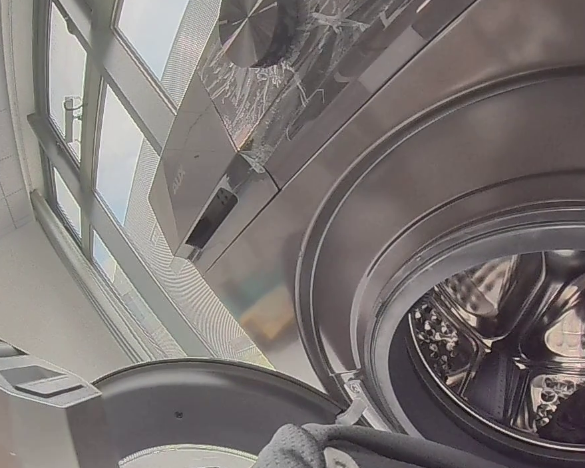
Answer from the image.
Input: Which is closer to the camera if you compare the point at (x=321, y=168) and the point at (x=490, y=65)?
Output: point at (x=490, y=65)
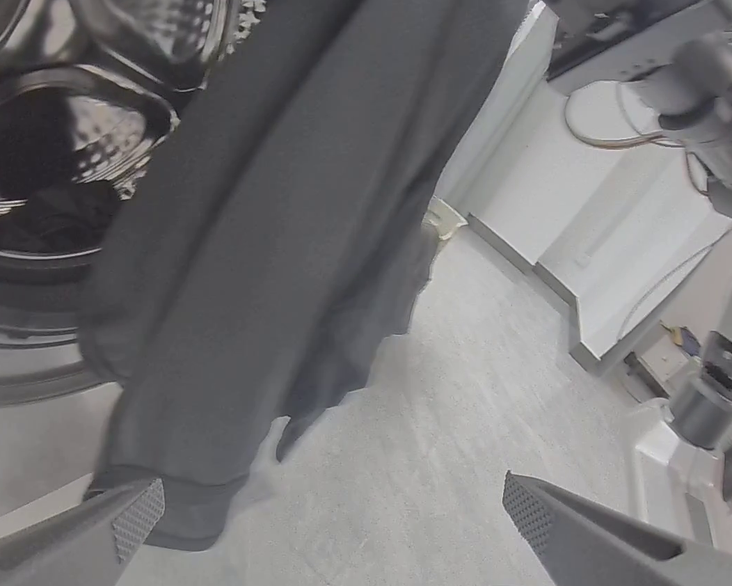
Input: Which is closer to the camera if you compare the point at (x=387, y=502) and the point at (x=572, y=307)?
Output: point at (x=387, y=502)
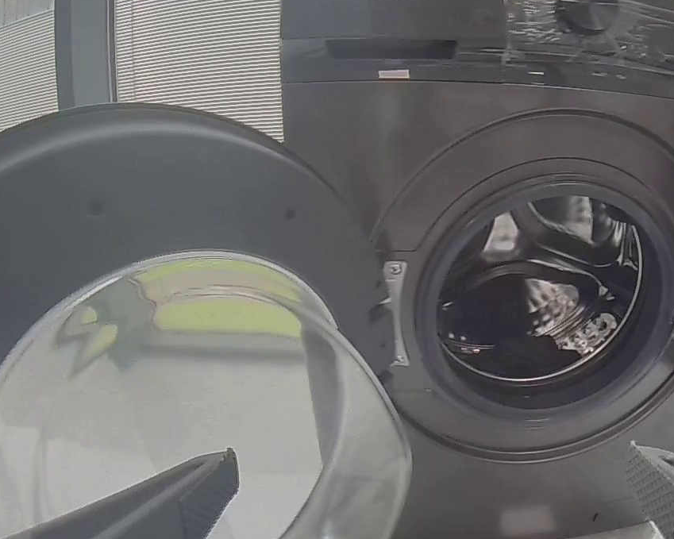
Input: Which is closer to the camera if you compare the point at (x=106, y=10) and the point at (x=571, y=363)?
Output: point at (x=571, y=363)
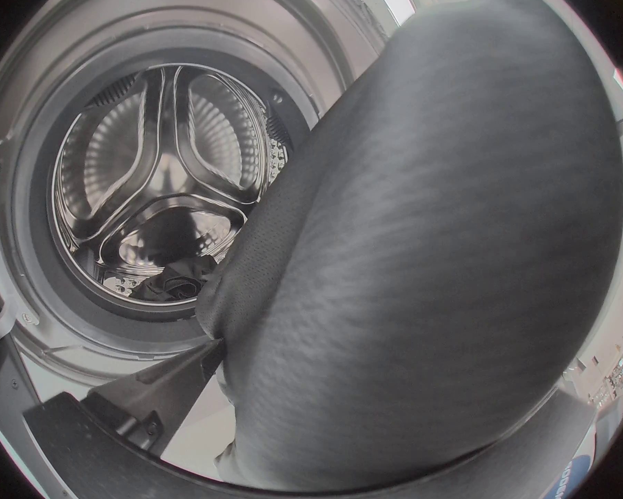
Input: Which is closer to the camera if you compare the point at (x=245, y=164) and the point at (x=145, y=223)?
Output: point at (x=145, y=223)
